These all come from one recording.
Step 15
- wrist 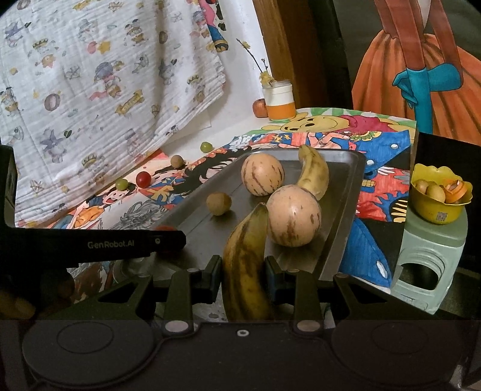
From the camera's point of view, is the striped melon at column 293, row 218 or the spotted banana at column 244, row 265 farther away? The striped melon
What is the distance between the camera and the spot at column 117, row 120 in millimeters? 390 mm
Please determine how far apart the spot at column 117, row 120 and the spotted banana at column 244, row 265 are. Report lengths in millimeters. 436 mm
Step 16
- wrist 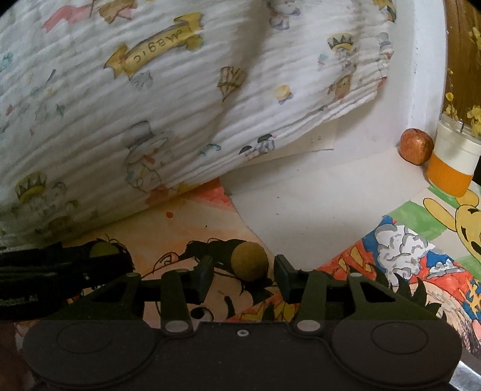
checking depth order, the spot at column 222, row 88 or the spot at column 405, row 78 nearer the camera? The spot at column 222, row 88
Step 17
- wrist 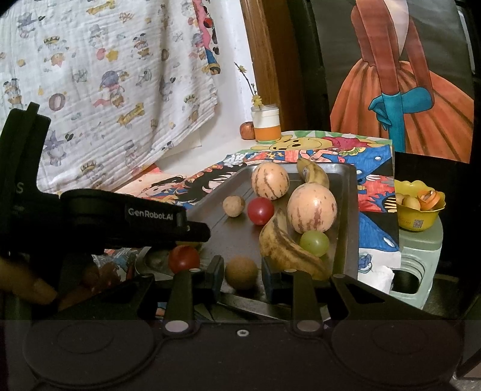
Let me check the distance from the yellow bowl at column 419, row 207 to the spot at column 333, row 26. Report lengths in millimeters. 707 mm
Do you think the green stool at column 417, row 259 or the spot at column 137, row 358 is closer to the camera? The spot at column 137, row 358
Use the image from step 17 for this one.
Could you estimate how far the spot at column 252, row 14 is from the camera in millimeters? 540 mm
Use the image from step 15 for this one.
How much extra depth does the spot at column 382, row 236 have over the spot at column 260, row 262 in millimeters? 50 mm
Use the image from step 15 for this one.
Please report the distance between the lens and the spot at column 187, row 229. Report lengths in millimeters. 258 mm
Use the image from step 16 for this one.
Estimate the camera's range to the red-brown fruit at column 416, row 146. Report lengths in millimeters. 277 mm
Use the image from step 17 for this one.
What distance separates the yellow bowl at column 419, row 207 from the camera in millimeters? 512 mm
